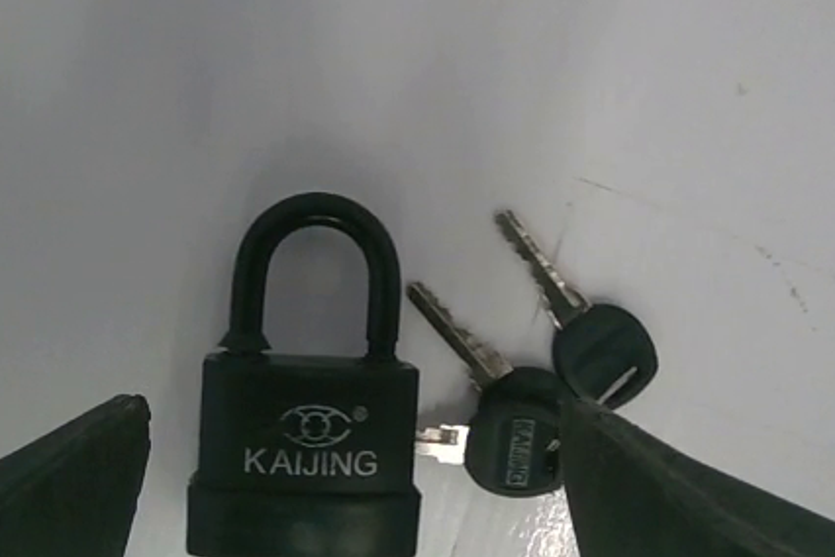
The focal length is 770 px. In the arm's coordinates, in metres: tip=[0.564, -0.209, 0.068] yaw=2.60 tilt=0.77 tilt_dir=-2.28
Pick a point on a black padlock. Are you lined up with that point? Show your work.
Black padlock: pixel (300, 481)
Going straight down, the gripper lands at: (332, 386)
Gap right in the image ≈ -0.008 m
Gap up in the image ≈ -0.022 m
Image right, in the arm's axes = (cos(yaw), sin(yaw)) = (cos(2.60), sin(2.60)) = (-0.857, 0.516)
Image up, in the arm's axes = (-sin(yaw), cos(yaw)) = (-0.516, -0.857)
Move = gap right × image right + gap up × image up = -0.008 × (-0.857, 0.516) + (-0.022) × (-0.516, -0.857) = (0.018, 0.015) m
Goal = tip + move = (0.564, -0.209) + (0.018, 0.015) = (0.582, -0.194) m
Length of the move = √(0.018² + 0.015²) = 0.023 m
Lined up (within 0.02 m)? 0.023 ≥ 0.02, so no
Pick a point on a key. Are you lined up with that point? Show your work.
Key: pixel (606, 363)
Going straight down, the gripper lands at: (332, 386)
Gap right in the image ≈ 0.077 m
Gap up in the image ≈ 0.001 m
Image right, in the arm's axes = (cos(yaw), sin(yaw)) = (cos(2.60), sin(2.60)) = (-0.857, 0.516)
Image up, in the arm's axes = (-sin(yaw), cos(yaw)) = (-0.516, -0.857)
Move = gap right × image right + gap up × image up = 0.077 × (-0.857, 0.516) + 0.001 × (-0.516, -0.857) = (-0.067, 0.039) m
Goal = tip + move = (0.564, -0.209) + (-0.067, 0.039) = (0.497, -0.170) m
Length of the move = √((-0.067)² + 0.039²) = 0.078 m
Lined up (within 0.02 m)? 0.078 ≥ 0.02, so no
